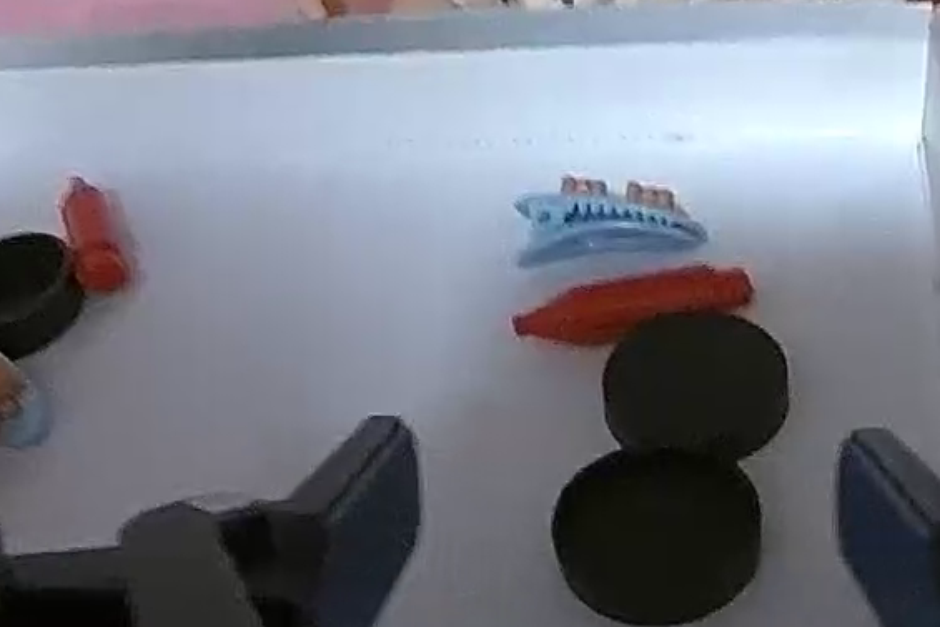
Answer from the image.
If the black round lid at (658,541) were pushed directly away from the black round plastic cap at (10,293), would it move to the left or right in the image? Right.
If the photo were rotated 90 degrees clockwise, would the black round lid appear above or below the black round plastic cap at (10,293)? Below.
